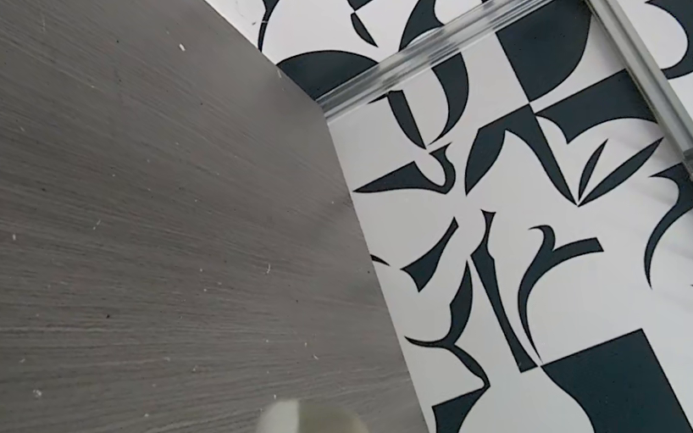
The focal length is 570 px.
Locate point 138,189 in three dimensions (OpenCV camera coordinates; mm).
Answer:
(-141, -19, 380)

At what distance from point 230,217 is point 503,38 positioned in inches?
23.21

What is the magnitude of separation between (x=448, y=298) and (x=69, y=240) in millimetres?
624

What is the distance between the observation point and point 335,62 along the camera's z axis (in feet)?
2.894

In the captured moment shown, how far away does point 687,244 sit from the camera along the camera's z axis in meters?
0.744

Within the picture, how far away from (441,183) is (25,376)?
700mm

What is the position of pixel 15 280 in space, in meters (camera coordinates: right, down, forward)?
(-0.157, 0.028, 0.265)

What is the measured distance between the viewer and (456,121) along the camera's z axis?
2.918 feet

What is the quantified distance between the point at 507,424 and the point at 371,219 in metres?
0.333

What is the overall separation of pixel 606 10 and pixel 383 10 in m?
0.316

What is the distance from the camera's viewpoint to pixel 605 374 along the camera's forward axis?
0.753 meters

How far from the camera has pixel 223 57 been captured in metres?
0.611

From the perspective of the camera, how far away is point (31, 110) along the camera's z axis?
0.315 m

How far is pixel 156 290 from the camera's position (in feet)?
1.174

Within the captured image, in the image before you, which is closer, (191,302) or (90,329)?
(90,329)

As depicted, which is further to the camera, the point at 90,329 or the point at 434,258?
the point at 434,258

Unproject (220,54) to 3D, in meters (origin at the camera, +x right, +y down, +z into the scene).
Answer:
(-0.138, -0.168, 0.608)

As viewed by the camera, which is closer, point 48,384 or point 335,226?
point 48,384

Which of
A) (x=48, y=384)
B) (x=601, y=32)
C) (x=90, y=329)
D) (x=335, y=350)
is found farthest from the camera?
(x=601, y=32)

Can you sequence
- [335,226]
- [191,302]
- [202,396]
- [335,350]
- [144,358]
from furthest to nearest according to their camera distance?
[335,226] → [335,350] → [191,302] → [202,396] → [144,358]

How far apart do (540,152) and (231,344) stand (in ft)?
1.903

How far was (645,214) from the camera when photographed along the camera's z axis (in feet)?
2.520

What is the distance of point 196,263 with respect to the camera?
1.350 ft
